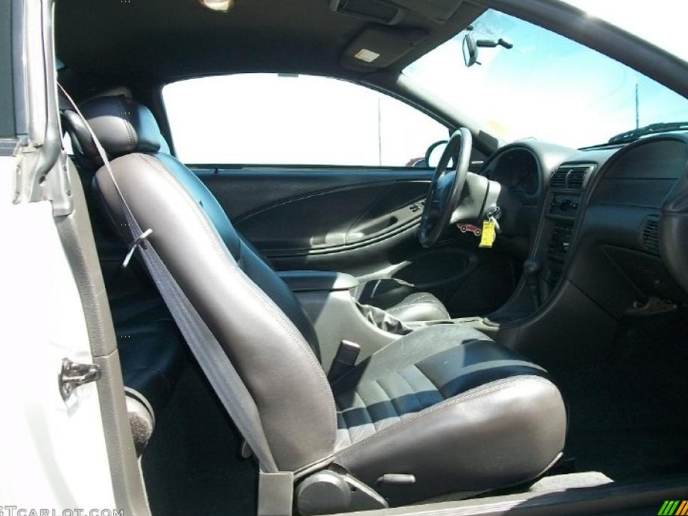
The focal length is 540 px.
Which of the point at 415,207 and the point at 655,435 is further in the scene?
the point at 415,207

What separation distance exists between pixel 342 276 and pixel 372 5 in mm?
977

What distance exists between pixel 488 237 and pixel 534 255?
203 mm

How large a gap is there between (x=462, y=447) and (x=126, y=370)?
2.72 feet

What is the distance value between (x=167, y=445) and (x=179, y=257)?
0.75 metres

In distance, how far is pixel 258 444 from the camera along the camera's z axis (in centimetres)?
108

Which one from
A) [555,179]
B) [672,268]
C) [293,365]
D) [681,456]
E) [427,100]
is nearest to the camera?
[293,365]

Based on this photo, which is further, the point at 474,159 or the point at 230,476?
the point at 474,159

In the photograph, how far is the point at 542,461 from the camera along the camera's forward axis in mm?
1160

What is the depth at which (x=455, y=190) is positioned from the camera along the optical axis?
200 cm

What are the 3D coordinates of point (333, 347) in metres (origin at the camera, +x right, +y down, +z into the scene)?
(-0.03, 0.29, 1.77)

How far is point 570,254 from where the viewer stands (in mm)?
1893

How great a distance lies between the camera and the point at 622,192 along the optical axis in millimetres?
1684

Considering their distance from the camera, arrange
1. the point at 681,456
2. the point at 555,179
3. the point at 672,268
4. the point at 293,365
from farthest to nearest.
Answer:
the point at 555,179 → the point at 681,456 → the point at 672,268 → the point at 293,365

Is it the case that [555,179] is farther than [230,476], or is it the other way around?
[555,179]

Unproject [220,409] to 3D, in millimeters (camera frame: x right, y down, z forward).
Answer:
(-389, 477, 1703)

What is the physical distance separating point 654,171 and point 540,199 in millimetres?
603

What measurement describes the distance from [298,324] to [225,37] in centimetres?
143

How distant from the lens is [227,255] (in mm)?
1061

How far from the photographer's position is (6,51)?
88 centimetres

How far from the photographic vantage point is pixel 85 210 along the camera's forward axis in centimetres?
93

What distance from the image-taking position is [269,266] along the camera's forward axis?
1709 millimetres

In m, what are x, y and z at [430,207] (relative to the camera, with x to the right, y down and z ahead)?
(0.37, -0.22, 2.28)
